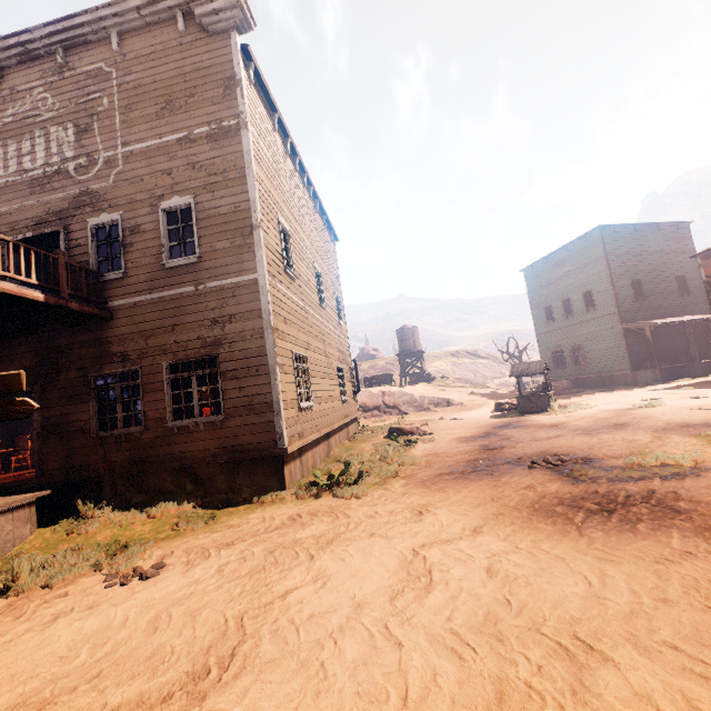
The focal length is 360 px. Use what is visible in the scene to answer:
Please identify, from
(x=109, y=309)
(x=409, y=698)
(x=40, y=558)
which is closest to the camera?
(x=409, y=698)

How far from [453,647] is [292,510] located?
4.43m

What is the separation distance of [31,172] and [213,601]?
11917mm

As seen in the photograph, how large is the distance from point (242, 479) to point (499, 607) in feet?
20.8

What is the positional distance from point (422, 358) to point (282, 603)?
124 feet

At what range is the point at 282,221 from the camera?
34.3ft

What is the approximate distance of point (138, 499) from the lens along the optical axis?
7629 mm

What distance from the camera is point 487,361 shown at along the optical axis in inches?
2226

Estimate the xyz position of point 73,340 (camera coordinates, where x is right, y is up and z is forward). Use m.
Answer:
(-7.04, 0.38, 8.89)

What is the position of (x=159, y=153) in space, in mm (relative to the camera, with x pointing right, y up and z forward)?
(-4977, 5118, 9023)

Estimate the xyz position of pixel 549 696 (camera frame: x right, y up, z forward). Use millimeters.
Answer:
(1153, -2026, 2115)

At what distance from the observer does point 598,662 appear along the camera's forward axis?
7.60ft

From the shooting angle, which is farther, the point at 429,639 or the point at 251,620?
the point at 251,620

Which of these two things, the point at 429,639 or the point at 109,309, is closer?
the point at 429,639

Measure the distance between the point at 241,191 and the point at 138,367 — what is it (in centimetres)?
490

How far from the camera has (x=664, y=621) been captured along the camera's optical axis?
8.41ft

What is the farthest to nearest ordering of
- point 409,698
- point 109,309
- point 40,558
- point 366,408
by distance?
1. point 366,408
2. point 109,309
3. point 40,558
4. point 409,698

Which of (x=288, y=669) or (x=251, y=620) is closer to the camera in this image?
(x=288, y=669)

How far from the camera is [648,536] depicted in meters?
3.83

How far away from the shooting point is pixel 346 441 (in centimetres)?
1466

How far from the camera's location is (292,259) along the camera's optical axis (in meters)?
10.8

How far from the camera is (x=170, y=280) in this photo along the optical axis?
8656mm

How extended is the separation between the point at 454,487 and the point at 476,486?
0.38 metres
